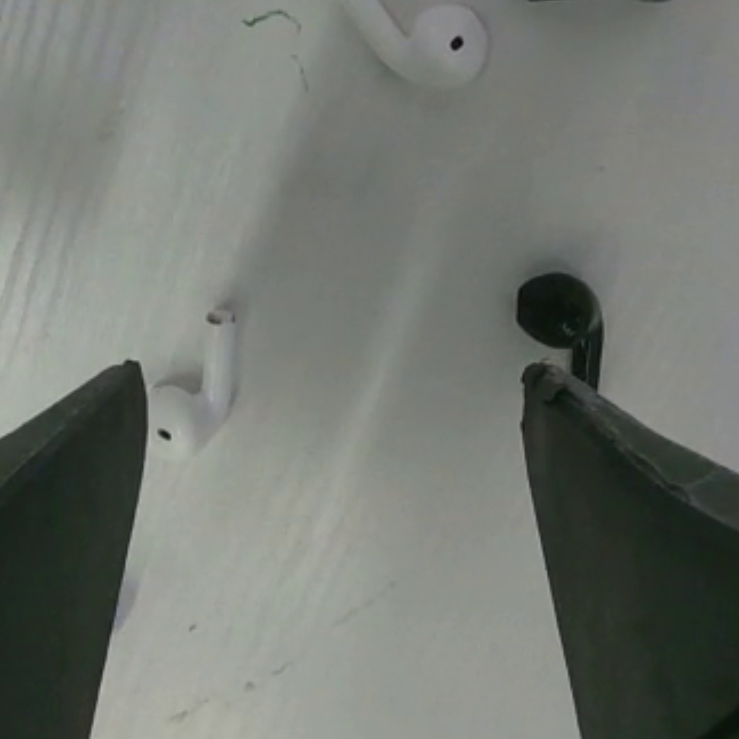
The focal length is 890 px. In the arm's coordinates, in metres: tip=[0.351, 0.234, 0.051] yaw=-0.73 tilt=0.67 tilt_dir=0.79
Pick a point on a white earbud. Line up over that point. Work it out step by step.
White earbud: pixel (443, 51)
Where the gripper would land: (328, 320)
Offset right in the picture ~ 0.021 m
Offset up in the picture ~ 0.054 m
Picture right, in the arm's axes = (cos(yaw), sin(yaw)) = (cos(-0.73), sin(-0.73)) = (0.745, -0.667)
Picture up, in the arm's axes = (-sin(yaw), cos(yaw)) = (0.667, 0.745)
Move = offset right * picture right + offset up * picture up = 0.021 * (0.745, -0.667) + 0.054 * (0.667, 0.745) = (0.052, 0.026) m
Goal = tip + move = (0.351, 0.234) + (0.052, 0.026) = (0.403, 0.260) m
Distance to move = sqrt(0.052**2 + 0.026**2) = 0.058 m
Lined up before moving (within 0.02 m)? 0.058 >= 0.02, so no
